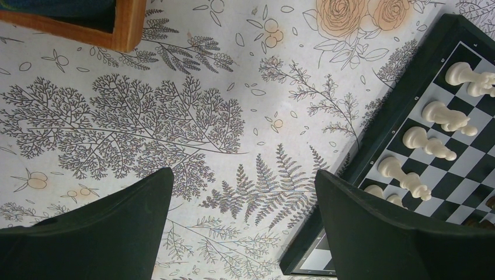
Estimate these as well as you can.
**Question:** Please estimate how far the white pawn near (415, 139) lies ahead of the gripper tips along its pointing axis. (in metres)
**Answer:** About 0.056 metres.

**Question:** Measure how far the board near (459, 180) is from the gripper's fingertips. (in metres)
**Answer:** About 0.259 metres.

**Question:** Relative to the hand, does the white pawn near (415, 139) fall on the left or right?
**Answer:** Right.

